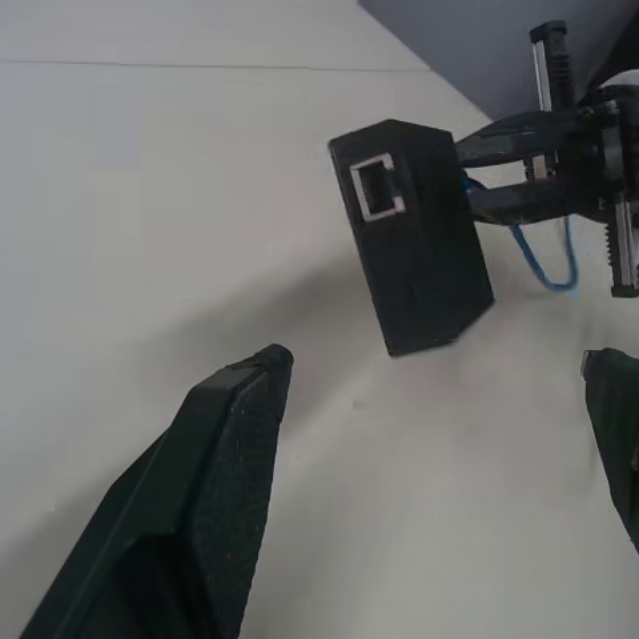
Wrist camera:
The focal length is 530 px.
Query: From end to end, how long is the small black box?
A. 2.2 inches B. 1.5 inches
Result: A
Query: What's the z-distance of the small black box from the camera?
A. 14.7 inches B. 7.2 inches C. 5.1 inches D. 10.3 inches
Result: C
